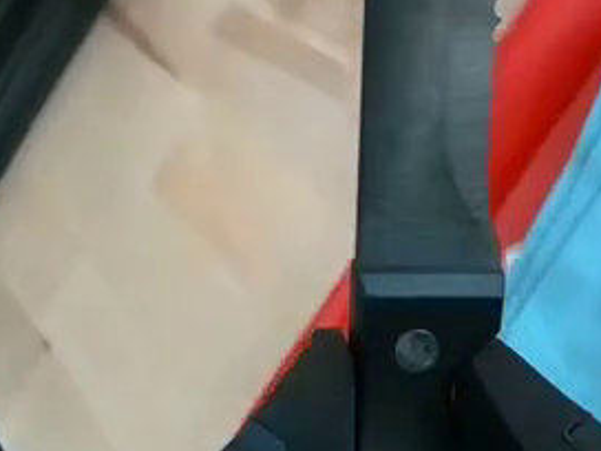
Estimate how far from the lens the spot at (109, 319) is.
About 31.0 centimetres
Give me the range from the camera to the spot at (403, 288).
About 9.0 centimetres
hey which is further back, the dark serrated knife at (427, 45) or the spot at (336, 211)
The spot at (336, 211)
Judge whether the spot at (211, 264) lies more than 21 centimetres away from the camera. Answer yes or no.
Yes
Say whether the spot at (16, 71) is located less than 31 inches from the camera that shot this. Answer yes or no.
Yes
